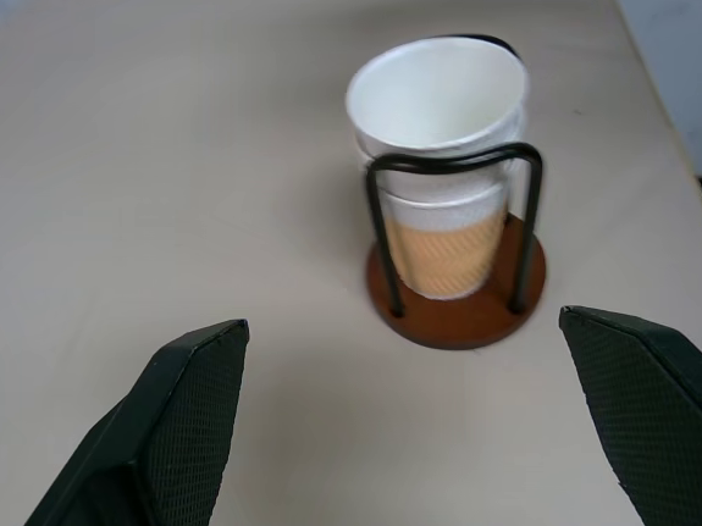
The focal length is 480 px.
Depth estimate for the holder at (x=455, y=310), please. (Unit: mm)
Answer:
Approximately 262 millimeters.
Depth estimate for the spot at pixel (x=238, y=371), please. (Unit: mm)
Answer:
Approximately 99 millimeters.
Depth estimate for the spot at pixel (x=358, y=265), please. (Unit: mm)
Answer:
Approximately 296 millimeters.
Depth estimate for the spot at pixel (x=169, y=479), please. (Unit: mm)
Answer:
Approximately 64 millimeters.
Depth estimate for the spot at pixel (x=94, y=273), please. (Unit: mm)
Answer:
Approximately 327 millimeters.
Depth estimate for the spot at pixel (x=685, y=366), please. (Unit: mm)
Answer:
Approximately 70 millimeters.
